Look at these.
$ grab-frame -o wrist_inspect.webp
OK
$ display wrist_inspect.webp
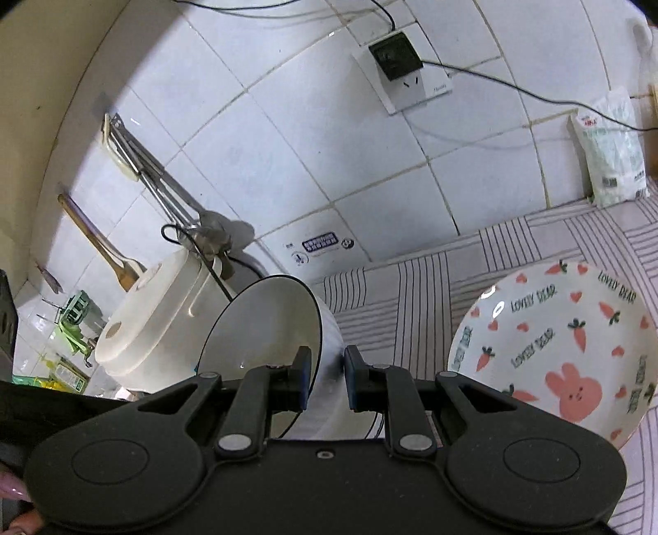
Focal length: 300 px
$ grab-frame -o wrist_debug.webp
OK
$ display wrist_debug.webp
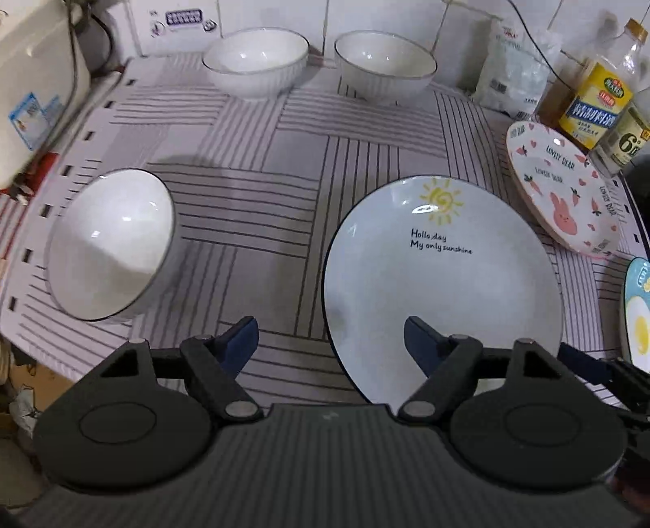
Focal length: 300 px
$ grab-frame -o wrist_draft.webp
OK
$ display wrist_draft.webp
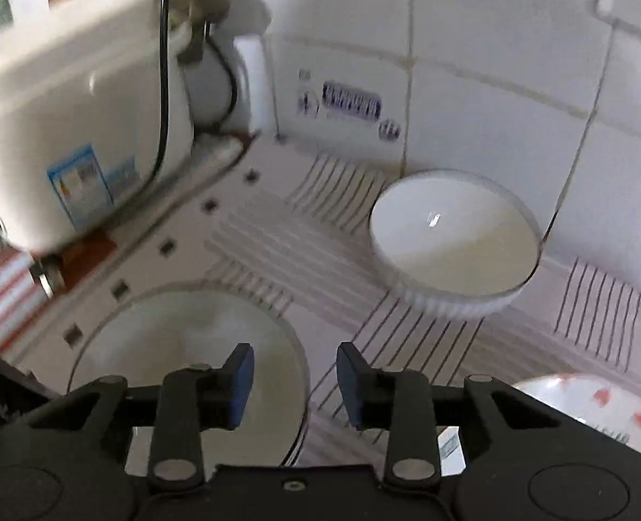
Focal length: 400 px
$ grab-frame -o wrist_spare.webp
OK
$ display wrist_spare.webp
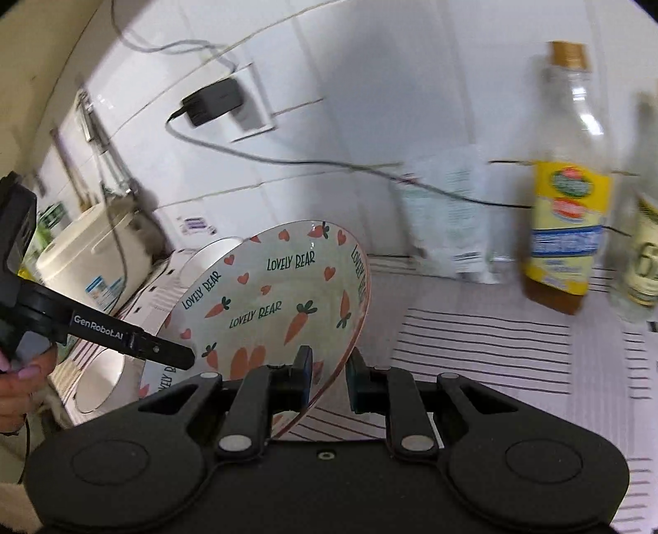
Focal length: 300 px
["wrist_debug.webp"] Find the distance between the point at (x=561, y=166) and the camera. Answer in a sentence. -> The camera is 310 millimetres from the point at (x=561, y=166).
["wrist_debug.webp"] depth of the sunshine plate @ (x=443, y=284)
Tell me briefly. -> Around 232 millimetres.
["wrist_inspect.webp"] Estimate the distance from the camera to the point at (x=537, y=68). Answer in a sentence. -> It's roughly 224 millimetres from the lens.
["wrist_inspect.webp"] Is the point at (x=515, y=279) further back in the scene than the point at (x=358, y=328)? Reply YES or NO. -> NO
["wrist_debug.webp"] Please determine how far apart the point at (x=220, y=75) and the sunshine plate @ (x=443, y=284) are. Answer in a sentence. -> My estimate is 276 millimetres.
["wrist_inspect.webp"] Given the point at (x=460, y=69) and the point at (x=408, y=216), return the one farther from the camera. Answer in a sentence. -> The more distant is the point at (x=408, y=216).
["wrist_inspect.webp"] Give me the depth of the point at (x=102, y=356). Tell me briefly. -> 362 millimetres or so.
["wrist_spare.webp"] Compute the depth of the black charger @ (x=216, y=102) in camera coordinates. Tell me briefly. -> Somewhere near 302 millimetres.
